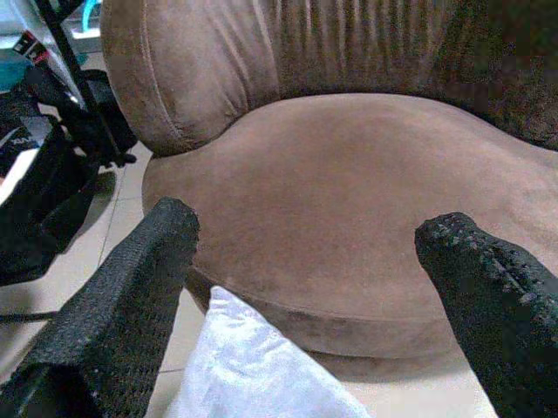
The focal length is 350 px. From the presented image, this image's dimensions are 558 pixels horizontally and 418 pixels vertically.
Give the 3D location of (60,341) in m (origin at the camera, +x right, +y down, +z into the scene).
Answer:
(-0.034, 0.021, 0.054)

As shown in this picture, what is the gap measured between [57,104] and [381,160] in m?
1.089

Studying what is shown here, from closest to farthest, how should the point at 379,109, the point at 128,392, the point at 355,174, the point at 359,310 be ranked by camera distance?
1. the point at 128,392
2. the point at 359,310
3. the point at 355,174
4. the point at 379,109

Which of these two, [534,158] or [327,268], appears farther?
[534,158]

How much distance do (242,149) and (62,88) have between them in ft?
2.897

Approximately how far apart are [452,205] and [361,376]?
1.249 feet

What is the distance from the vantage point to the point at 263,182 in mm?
554

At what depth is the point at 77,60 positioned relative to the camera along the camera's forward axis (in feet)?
3.410

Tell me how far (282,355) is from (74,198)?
0.874 meters

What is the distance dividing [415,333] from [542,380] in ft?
1.527

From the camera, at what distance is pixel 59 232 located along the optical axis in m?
1.005

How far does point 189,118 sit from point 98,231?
0.653 metres

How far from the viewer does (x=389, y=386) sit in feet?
2.400

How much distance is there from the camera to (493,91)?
65.5 centimetres

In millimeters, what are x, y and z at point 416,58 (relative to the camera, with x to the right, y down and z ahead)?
(288, -314, 727)

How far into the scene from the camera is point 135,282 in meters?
0.066

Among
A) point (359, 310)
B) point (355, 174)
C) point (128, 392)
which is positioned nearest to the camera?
point (128, 392)

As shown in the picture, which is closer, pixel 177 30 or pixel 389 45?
pixel 177 30

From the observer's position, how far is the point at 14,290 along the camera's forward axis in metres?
0.962

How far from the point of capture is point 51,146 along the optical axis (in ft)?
3.419

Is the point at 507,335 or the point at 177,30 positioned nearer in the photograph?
the point at 507,335

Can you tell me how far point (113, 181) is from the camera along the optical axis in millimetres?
1238

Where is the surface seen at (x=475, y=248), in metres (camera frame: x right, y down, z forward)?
(0.044, 0.009, 0.079)
